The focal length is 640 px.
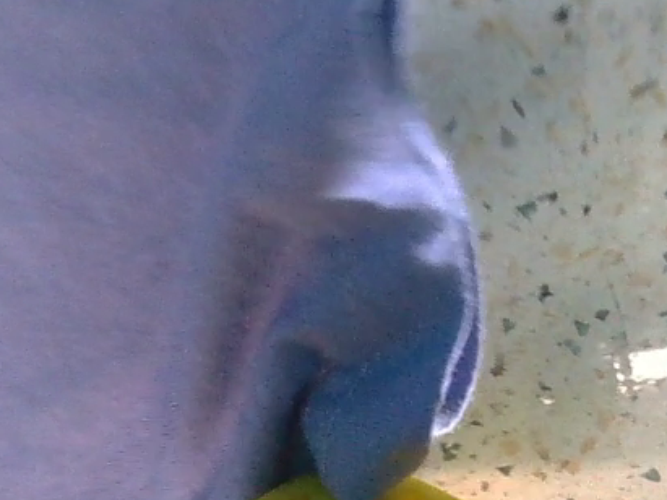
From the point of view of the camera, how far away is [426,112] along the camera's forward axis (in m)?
0.08

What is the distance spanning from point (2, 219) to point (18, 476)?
0.164 feet

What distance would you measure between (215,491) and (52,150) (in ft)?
0.19

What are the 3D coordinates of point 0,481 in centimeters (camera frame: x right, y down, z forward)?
(-6.2, 4.3, 11.7)

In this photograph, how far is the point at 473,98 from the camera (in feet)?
0.26

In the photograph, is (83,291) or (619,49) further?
(83,291)

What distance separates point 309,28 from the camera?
3.17 inches

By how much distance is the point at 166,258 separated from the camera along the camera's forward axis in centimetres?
9.6

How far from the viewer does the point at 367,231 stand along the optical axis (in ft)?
0.28

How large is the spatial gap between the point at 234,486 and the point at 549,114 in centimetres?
7.1

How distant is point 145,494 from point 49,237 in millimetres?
48

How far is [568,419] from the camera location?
0.304 ft

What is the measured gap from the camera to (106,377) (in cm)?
10.5

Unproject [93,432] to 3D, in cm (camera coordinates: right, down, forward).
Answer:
(-4.2, 3.2, 11.0)

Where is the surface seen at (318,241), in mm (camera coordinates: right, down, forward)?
(-2, -1, 87)

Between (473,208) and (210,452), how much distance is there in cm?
5.8

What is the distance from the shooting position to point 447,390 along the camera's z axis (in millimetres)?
92

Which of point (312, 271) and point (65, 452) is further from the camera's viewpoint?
point (65, 452)

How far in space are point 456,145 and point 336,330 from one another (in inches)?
1.16

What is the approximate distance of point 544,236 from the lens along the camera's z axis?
8.4cm

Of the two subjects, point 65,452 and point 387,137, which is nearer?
point 387,137
